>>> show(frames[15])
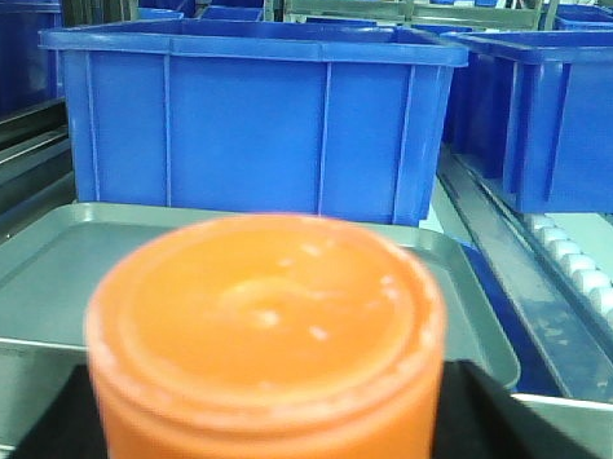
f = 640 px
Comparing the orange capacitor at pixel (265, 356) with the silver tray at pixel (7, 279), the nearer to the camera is the orange capacitor.
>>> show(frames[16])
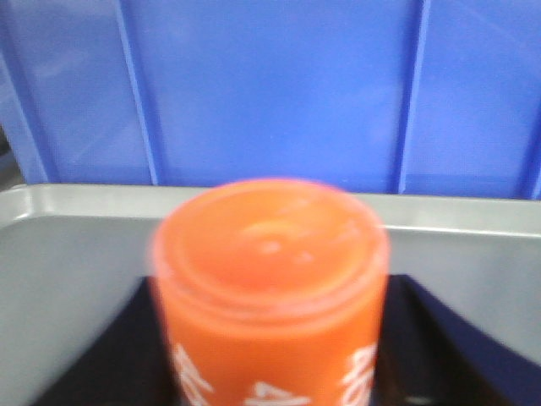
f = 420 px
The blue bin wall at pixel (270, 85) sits 21.7 centimeters from the camera.
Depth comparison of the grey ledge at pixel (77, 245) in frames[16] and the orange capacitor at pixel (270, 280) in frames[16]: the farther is the grey ledge.
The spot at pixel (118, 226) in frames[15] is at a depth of 56.7 centimeters.
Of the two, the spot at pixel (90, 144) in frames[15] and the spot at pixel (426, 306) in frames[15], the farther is the spot at pixel (90, 144) in frames[15].
